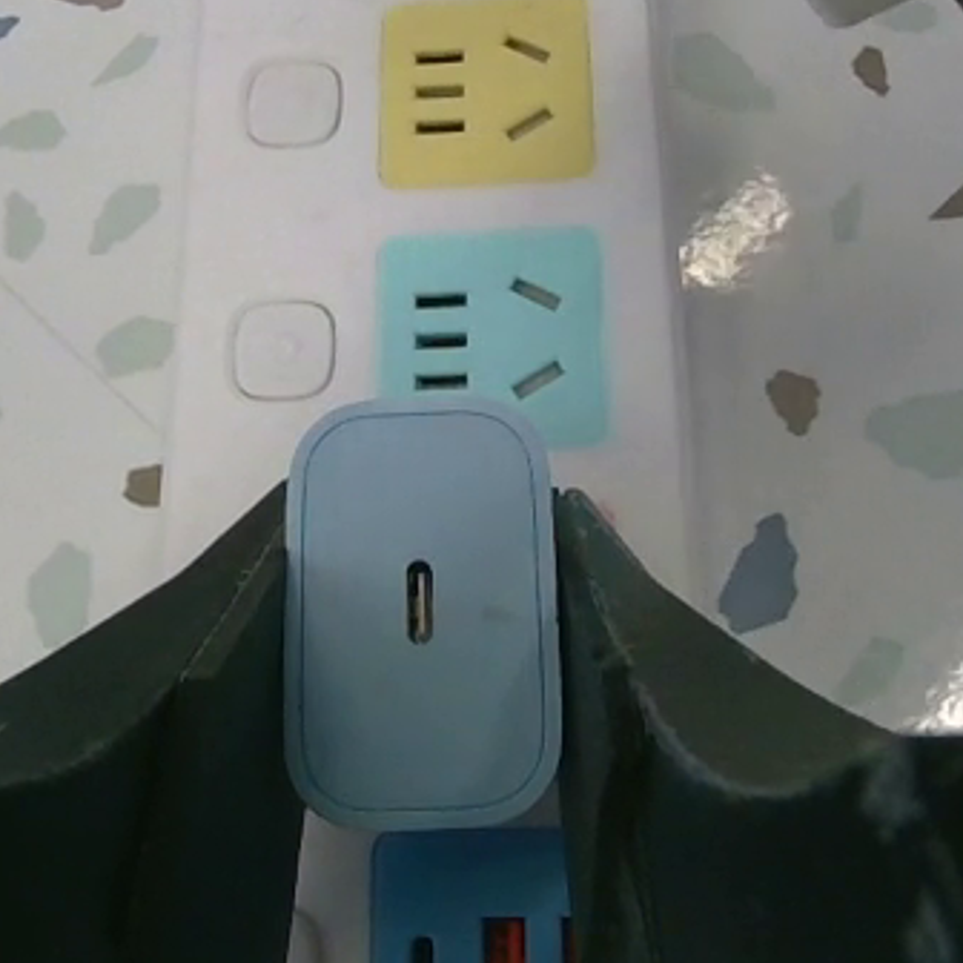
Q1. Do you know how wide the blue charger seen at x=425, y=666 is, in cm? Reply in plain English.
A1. For the blue charger seen at x=425, y=666, the width is 2.8 cm.

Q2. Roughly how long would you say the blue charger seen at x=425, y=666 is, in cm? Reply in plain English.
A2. From one end to the other, the blue charger seen at x=425, y=666 is roughly 4.3 cm.

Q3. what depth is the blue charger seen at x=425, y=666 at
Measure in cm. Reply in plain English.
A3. The range from the camera to the blue charger seen at x=425, y=666 is 11.2 cm.

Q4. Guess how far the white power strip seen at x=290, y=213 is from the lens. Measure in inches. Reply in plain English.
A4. Relative to the camera, the white power strip seen at x=290, y=213 sits at a depth of 6.9 in.

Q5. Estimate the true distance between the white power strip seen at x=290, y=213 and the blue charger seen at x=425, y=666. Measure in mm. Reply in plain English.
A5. The white power strip seen at x=290, y=213 and the blue charger seen at x=425, y=666 sit about 85 mm from each other.

